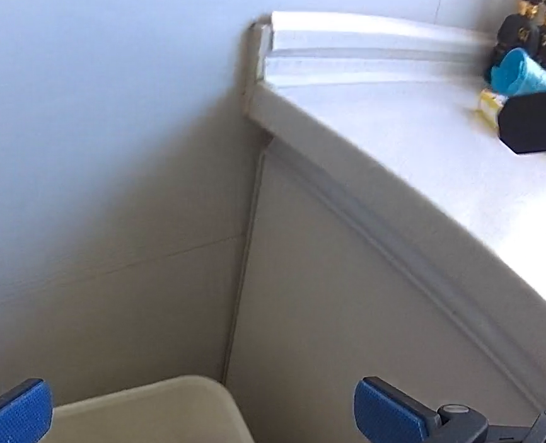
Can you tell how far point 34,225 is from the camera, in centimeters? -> 32.9
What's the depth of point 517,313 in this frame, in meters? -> 0.212
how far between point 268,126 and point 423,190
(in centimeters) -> 13.5
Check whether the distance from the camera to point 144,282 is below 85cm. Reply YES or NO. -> YES
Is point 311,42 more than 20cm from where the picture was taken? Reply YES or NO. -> YES
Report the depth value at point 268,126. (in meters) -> 0.359
